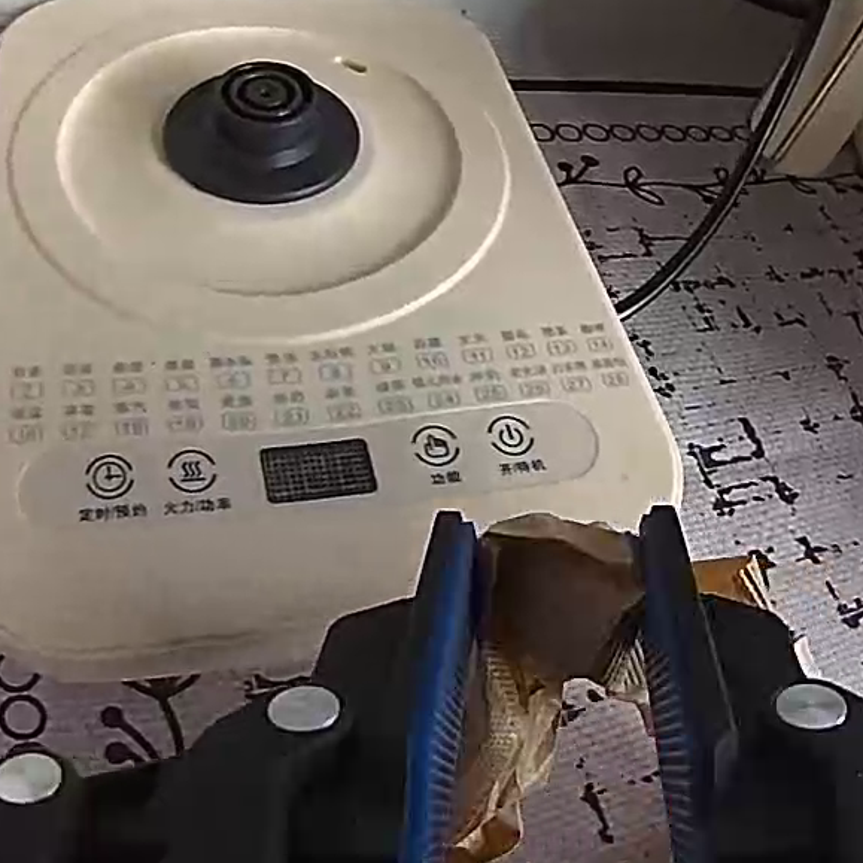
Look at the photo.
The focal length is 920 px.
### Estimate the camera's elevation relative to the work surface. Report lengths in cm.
19.7cm

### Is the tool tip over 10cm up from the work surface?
nope

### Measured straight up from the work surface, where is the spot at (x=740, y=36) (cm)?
2.2cm

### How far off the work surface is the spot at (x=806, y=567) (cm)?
0.0cm

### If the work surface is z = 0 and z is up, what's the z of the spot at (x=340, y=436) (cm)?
2.7cm

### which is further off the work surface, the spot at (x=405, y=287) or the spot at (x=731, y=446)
the spot at (x=405, y=287)

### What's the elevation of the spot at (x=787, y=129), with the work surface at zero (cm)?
3.8cm

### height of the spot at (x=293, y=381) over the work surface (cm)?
2.7cm

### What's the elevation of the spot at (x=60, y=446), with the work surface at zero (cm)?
2.8cm

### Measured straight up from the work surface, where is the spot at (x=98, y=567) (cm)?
2.8cm

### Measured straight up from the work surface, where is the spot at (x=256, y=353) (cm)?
2.7cm

